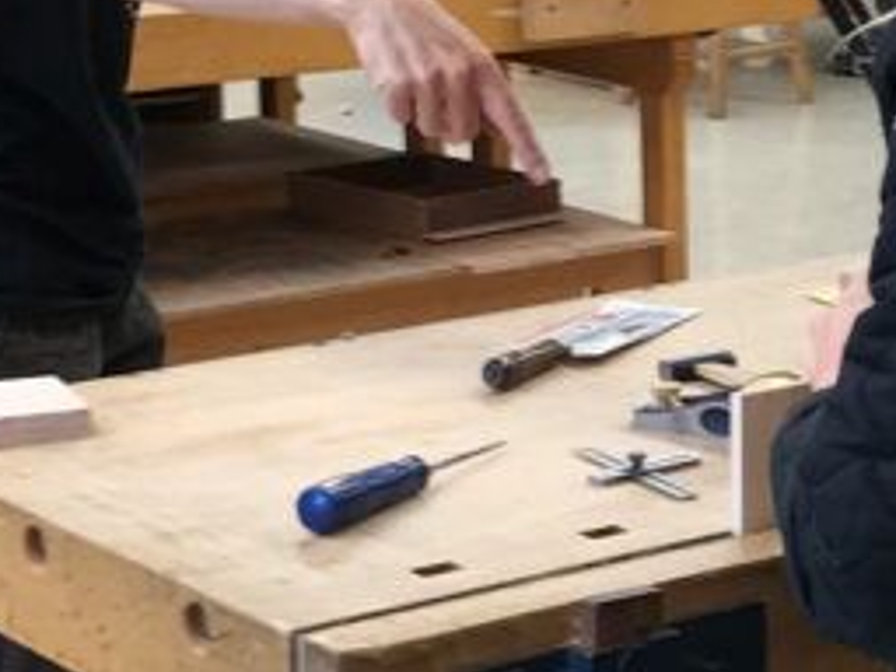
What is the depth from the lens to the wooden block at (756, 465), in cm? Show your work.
Edges: (785, 377), (738, 532)
Real span across the line of sight ≈ 10.1 cm
Apparent span = sqrt((785 - 738)^2 + (532 - 377)^2) = 162 px
Focal length ≈ 2800 px
Distance from the camera = focal length * real span / apparent span = 2800 * 10.1 / 162 = 174.6 cm
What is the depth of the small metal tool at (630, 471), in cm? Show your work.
Edges: (576, 453), (698, 465)
Real span across the line of sight ≈ 8.2 cm
Apparent span = sqrt((698 - 576)^2 + (465 - 453)^2) = 123 px
Distance from the camera = focal length * real span / apparent span = 2800 * 8.2 / 123 = 186.7 cm
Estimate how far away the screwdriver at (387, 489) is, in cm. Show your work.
Edges: (294, 513), (503, 445)
Real span across the line of sight ≈ 13.9 cm
Apparent span = sqrt((503 - 294)^2 + (513 - 445)^2) = 220 px
Distance from the camera = focal length * real span / apparent span = 2800 * 13.9 / 220 = 176.9 cm
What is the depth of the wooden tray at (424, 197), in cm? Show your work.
Edges: (286, 197), (561, 197)
Real span across the line of sight ≈ 38.5 cm
Apparent span = 561 - 286 = 275 px
Distance from the camera = focal length * real span / apparent span = 2800 * 38.5 / 275 = 392.0 cm
